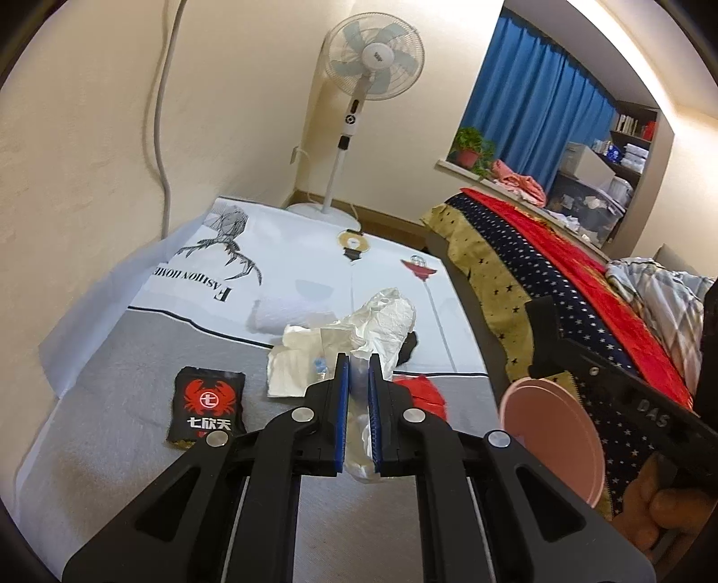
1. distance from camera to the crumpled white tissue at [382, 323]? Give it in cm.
About 13.8 cm from the camera.
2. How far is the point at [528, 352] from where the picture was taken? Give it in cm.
49.0 cm, roughly.
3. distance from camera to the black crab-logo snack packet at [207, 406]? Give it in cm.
Around 19.5 cm.
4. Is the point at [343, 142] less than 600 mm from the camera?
No
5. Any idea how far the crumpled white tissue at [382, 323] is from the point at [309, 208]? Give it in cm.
I'd say 132.2 cm.
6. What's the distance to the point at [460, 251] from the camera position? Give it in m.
Somewhere near 0.871 m.
